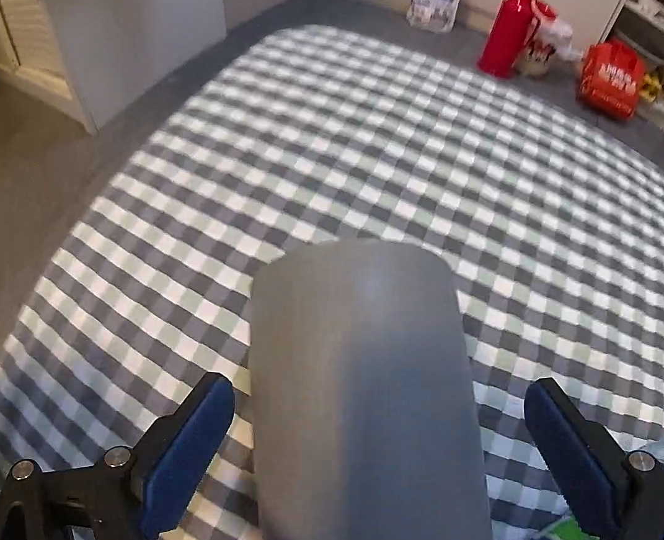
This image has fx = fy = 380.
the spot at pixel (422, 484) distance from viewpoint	77 mm.
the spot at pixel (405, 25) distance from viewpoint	1311 mm.
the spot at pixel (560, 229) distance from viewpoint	193 mm.
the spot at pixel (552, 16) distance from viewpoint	885 mm.
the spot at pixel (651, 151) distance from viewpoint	1062 mm.
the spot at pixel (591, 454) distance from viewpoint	65 mm.
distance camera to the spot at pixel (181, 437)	83 mm.
